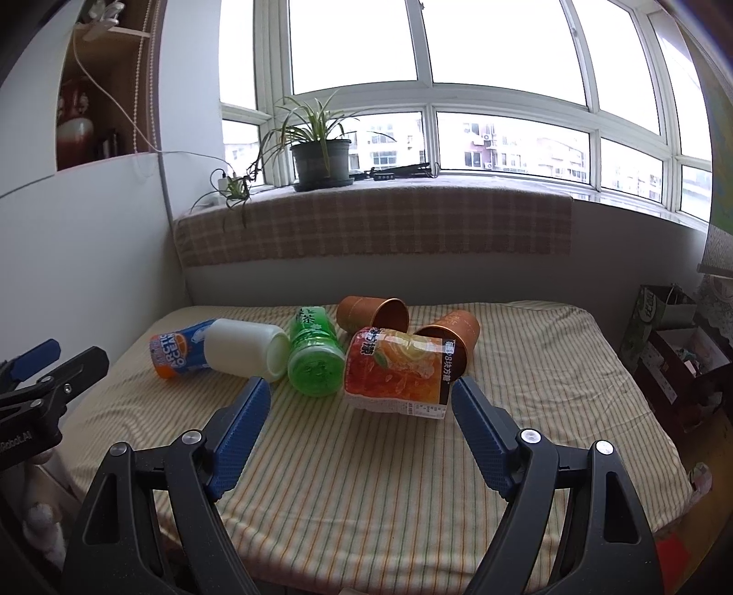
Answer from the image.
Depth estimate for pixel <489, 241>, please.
0.498 m
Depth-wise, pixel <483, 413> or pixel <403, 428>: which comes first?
pixel <483, 413>
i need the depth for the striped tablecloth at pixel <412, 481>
0.201 m
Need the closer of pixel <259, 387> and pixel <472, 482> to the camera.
pixel <259, 387>
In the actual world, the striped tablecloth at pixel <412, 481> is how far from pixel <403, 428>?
0.060 m
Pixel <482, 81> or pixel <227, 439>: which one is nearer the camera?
pixel <227, 439>
